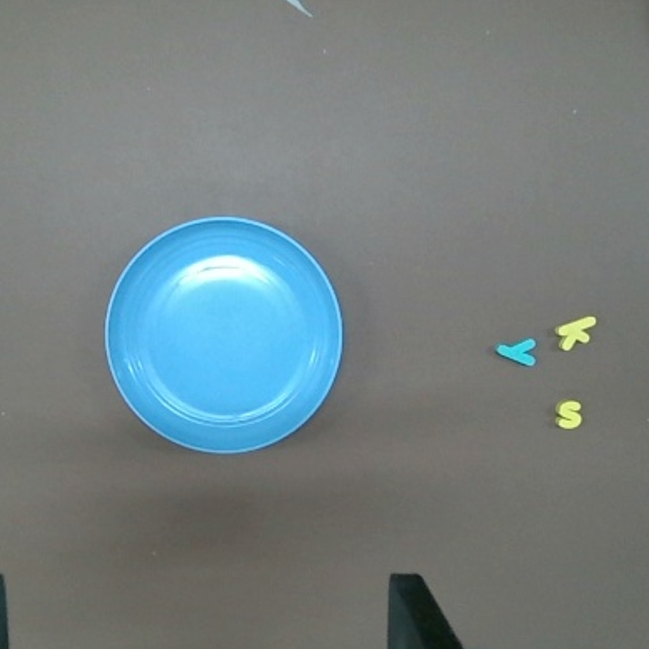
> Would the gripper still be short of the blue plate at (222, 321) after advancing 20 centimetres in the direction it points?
Yes.
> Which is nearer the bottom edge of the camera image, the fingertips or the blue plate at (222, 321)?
The fingertips.
